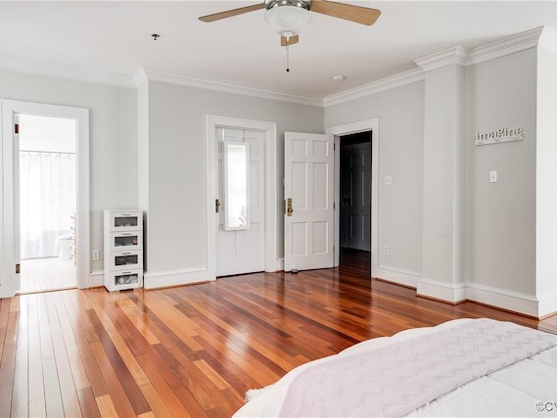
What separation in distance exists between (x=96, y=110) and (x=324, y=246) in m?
3.65

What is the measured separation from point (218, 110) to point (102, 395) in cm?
383

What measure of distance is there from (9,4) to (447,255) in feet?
15.1

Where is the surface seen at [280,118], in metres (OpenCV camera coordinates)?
(0.03, -1.33, 5.75)

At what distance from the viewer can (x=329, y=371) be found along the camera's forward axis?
1.24 m

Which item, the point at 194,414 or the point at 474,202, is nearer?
the point at 194,414

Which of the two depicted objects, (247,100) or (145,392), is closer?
(145,392)

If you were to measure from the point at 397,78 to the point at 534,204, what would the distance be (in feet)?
7.31

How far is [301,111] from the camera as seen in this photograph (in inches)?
234

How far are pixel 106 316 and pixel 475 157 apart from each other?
4.03 meters

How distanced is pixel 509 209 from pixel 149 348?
138 inches

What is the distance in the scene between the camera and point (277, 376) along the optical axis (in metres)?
2.46

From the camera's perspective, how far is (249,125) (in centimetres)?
545

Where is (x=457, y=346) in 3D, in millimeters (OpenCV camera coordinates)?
(654, 500, 1412)

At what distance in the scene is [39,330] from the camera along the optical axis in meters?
3.30

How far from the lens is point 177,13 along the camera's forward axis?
3219mm

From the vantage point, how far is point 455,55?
401cm

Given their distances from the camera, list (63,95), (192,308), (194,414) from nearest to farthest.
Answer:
(194,414)
(192,308)
(63,95)

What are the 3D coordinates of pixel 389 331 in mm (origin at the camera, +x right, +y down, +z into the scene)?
(927, 1025, 3247)

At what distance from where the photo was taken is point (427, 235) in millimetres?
4376

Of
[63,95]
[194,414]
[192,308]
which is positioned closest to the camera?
[194,414]

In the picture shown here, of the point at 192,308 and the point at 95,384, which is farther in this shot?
the point at 192,308

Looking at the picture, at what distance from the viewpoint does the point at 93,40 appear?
3.81 m
